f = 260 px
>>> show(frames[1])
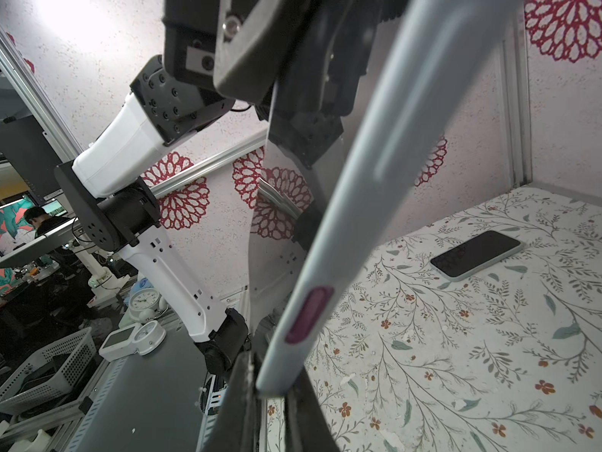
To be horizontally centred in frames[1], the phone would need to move left.
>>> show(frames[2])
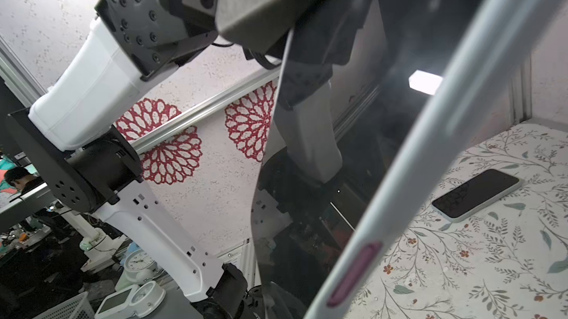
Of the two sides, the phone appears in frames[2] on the right.
